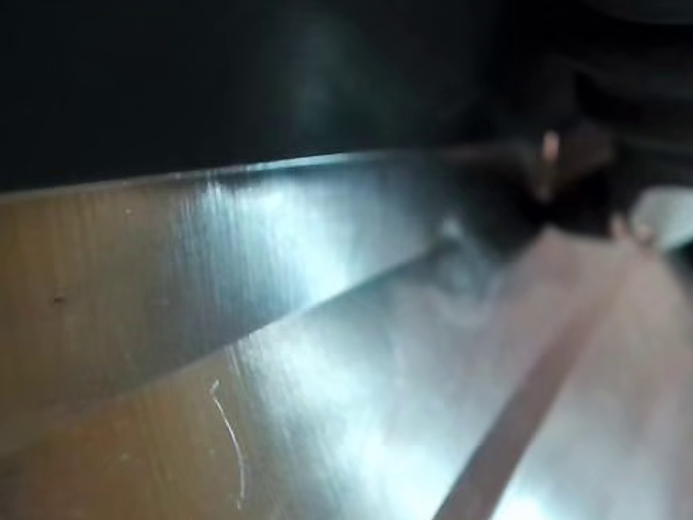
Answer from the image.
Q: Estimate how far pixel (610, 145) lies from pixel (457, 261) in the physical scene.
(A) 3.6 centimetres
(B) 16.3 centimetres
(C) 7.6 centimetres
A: (A)
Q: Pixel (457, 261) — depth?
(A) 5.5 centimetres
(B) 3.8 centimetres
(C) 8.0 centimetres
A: (C)
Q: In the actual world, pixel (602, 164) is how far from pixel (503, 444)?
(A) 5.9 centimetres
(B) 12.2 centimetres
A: (A)
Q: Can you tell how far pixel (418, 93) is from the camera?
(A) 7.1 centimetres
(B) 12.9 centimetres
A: (A)
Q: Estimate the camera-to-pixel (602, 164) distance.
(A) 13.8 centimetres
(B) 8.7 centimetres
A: (B)
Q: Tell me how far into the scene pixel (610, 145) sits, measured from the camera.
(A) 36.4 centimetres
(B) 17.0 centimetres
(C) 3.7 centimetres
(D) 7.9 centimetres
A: (D)
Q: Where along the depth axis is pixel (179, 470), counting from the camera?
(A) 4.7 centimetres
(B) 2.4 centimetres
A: (A)
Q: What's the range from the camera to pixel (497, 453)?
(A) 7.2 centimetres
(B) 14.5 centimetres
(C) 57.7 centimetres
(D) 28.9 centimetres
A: (A)
